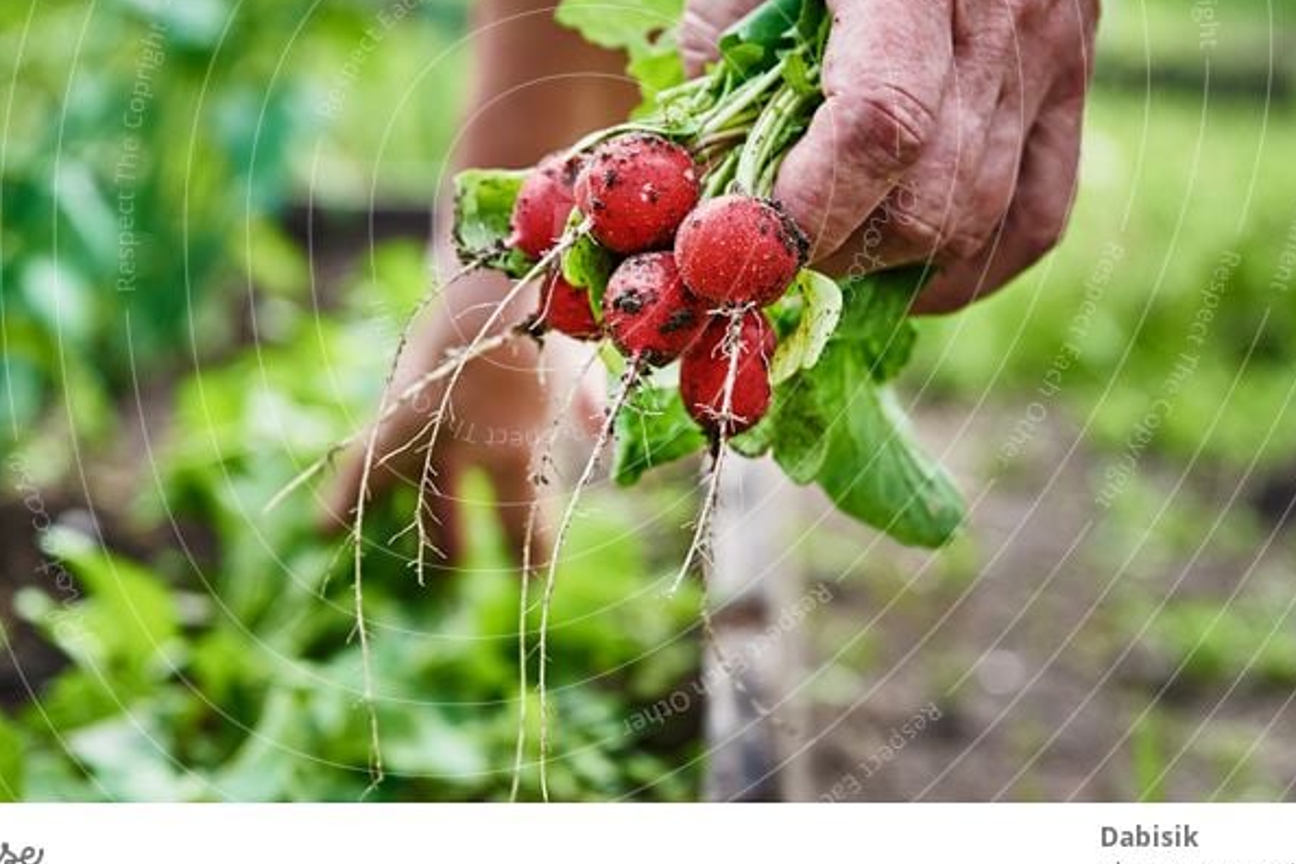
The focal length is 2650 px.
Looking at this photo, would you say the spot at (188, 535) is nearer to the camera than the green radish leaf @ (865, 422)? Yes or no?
No
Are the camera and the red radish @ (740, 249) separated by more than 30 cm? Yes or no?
Yes
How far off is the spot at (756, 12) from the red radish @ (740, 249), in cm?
About 7.3 cm
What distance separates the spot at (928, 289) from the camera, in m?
About 0.615 m
